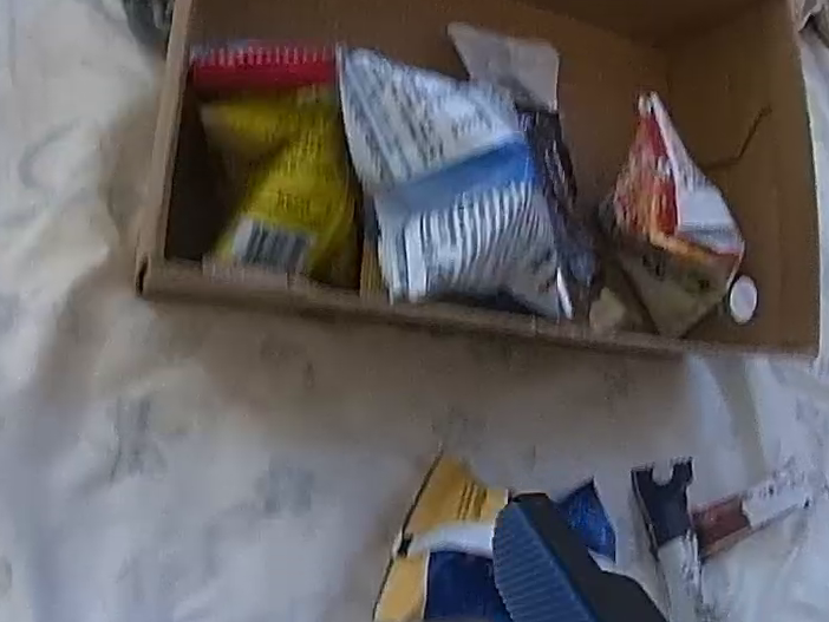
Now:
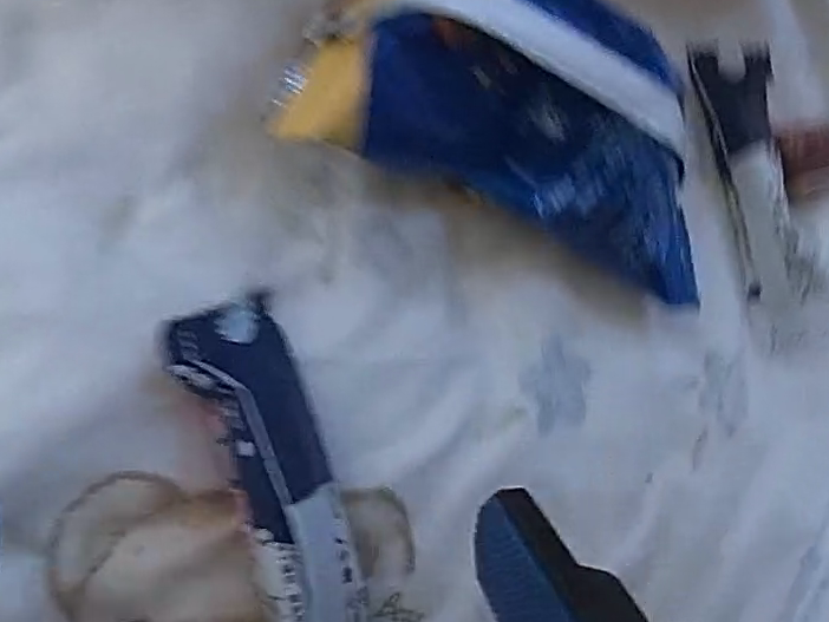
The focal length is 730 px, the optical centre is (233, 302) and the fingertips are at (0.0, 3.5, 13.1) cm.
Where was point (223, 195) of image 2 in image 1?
out of view
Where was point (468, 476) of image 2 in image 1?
out of view
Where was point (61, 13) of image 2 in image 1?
[236, 529]
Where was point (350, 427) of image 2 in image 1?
out of view
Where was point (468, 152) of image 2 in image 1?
[482, 610]
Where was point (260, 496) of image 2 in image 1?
out of view
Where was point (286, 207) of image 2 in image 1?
out of view
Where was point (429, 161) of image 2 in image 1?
[460, 616]
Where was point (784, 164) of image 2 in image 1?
[699, 538]
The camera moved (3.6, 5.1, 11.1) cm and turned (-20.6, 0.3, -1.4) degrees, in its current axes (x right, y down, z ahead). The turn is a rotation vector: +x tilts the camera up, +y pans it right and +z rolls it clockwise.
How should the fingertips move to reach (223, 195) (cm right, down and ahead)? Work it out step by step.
In image 1: out of view, so can't triangulate
Estimated depth ≈ 14.6 cm
Right of the camera = (x − centre x) × depth / focal length = (223 − 233) × 14.6 / 730 = -0.2 cm
Down from the camera = (y − centre y) × depth / focal length = (195 − 302) × 14.6 / 730 = -2.1 cm
From the fingertips = (right, down, depth) − fingertips = (-0.2, -2.1, 14.6) − (0.0, 3.5, 13.1) = (-0.2, -5.6, 1.5) cm
Would the fingertips close on that exact spot? no
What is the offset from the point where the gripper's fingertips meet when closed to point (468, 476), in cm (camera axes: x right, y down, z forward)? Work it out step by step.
In image 1: out of view, so can't triangulate
Estimated depth ≈ 14.5 cm
Right of the camera ≈ 4.9 cm
Down from the camera ≈ 3.7 cm
From the fingertips = (right, down, depth) − fingertips = (4.9, 3.7, 14.5) − (0.0, 3.5, 13.1) = (4.9, 0.2, 1.4) cm
Would the fingertips close on that exact spot? maybe
